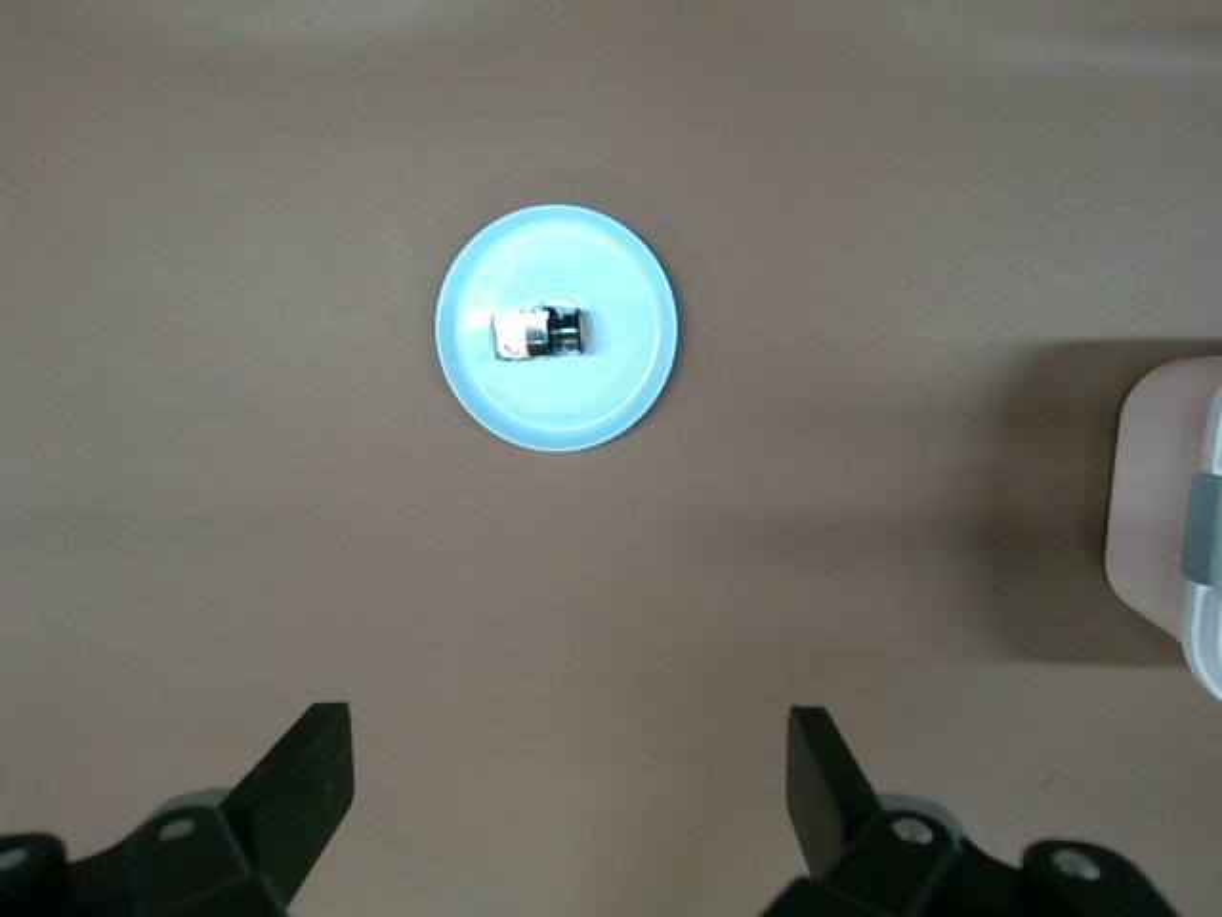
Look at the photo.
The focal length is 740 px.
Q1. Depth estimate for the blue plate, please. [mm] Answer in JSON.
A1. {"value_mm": 565}

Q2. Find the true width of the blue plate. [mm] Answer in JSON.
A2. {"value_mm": 185}

